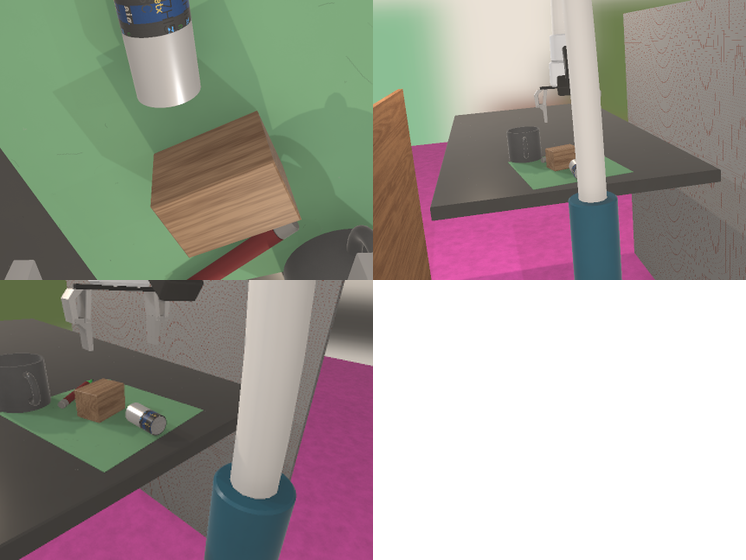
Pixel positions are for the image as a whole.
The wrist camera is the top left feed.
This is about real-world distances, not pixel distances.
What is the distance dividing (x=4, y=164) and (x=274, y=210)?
0.167 meters

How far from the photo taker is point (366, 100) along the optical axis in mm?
236

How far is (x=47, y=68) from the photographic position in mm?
219

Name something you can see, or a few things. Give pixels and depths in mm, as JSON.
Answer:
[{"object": "marker", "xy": [244, 253], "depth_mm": 292}, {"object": "block", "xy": [221, 186], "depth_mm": 207}, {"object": "battery", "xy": [160, 49], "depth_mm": 180}]

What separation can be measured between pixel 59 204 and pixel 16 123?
0.067m

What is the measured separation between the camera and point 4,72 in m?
0.219

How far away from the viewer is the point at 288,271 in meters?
0.310

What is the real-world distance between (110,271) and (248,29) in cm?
21.3

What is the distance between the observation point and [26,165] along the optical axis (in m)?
0.256

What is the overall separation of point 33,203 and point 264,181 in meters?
0.161

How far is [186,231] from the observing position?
225 millimetres

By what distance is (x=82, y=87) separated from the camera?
8.89 inches

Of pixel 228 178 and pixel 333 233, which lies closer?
pixel 228 178

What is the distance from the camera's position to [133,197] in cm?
27.4

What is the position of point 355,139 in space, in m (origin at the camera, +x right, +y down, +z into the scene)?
(0.103, 0.000, 0.252)

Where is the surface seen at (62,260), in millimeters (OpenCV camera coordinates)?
(-94, 92, 311)

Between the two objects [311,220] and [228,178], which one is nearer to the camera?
[228,178]
